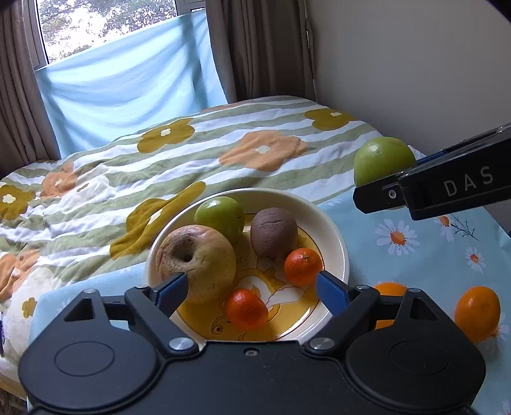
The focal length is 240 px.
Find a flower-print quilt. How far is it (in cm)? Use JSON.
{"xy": [86, 215], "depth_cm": 66.5}
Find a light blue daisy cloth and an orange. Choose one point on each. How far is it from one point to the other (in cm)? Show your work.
Light blue daisy cloth: at (449, 254), depth ≈ 22.3 cm
Orange: at (302, 265), depth ≈ 21.1 cm
Gap in the image plane ≈ 20.6 cm
Depth gap = 22.3 - 21.1 = 1.2 cm
Distance = sqrt(gap in the image plane^2 + depth gap^2) = sqrt(20.6^2 + 1.2^2) = 20.6 cm
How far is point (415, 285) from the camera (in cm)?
20.7
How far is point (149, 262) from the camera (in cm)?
22.7
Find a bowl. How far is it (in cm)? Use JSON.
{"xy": [299, 314], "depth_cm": 20.4}
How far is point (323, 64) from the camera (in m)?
1.082
